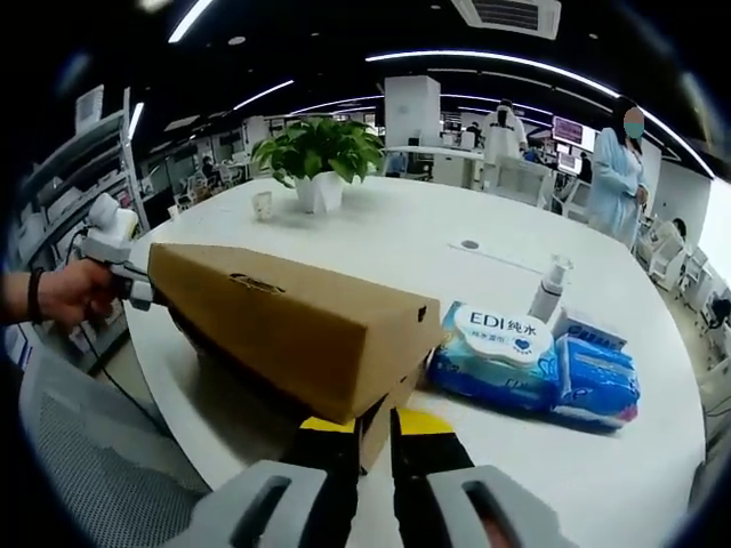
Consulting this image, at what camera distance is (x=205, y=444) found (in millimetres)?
174

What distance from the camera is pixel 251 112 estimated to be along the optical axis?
171.87 inches

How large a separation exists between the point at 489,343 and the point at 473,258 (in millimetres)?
294

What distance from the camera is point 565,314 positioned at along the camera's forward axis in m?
0.234

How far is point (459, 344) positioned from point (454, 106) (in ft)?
22.394

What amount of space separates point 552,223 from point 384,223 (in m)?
0.624

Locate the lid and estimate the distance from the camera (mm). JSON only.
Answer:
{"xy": [286, 320], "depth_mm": 91}

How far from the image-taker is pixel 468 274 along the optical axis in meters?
0.412

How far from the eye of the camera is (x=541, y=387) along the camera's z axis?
180 millimetres

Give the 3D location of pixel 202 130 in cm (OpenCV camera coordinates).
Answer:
(-429.6, -406.9, 374.0)

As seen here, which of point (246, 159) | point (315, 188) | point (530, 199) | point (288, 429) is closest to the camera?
point (288, 429)

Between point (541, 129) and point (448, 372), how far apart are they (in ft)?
21.920

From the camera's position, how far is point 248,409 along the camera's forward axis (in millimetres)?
218

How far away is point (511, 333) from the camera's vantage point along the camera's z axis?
0.210 m

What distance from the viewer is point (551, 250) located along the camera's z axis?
1.627 ft

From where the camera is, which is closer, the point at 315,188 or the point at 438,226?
the point at 438,226

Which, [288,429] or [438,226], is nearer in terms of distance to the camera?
[288,429]

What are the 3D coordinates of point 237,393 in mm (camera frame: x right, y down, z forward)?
(-164, 117, 233)
